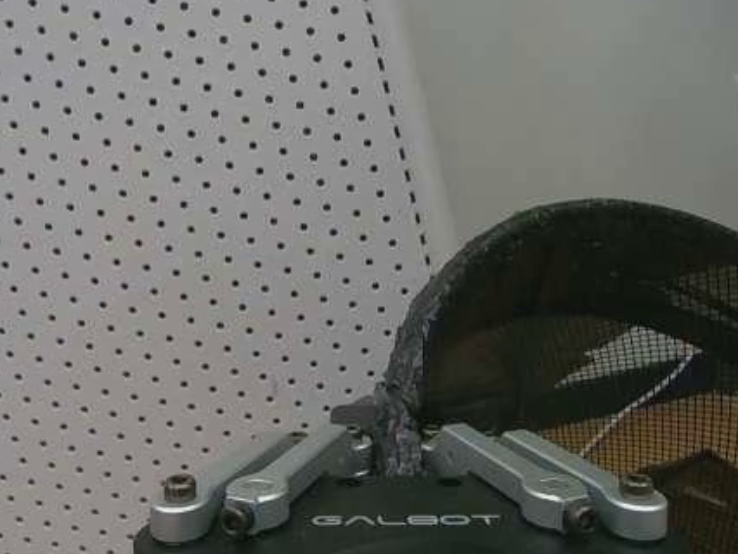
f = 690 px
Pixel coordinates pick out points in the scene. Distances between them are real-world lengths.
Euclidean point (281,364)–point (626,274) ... 22.9 cm
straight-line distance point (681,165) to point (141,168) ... 77.1 cm
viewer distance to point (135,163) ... 40.3 cm
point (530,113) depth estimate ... 90.9 cm
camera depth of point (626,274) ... 28.2 cm
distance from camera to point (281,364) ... 43.5 cm
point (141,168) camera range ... 40.4 cm
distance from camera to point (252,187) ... 41.0 cm
